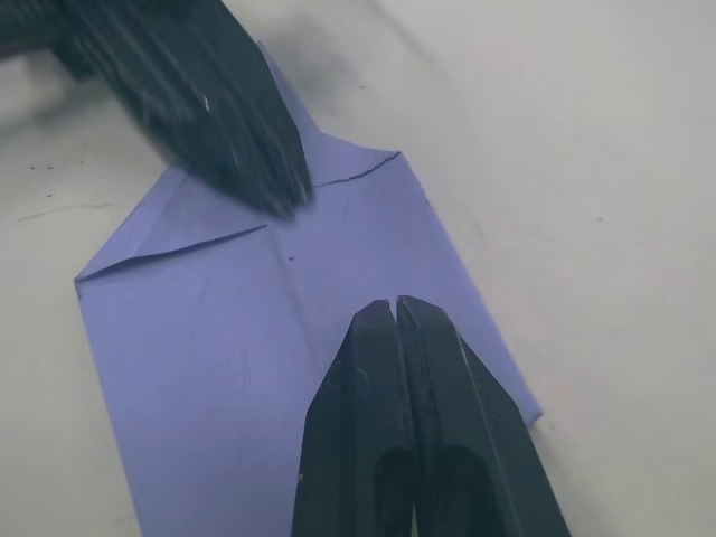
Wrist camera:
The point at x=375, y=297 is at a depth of 108 millimeters.
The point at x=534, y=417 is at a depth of 99 millimeters.
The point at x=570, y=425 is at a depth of 101 millimeters.
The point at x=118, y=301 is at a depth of 101 millimeters.
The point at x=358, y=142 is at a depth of 137 millimeters.
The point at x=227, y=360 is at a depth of 98 millimeters.
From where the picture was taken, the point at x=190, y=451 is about 89 millimeters away.
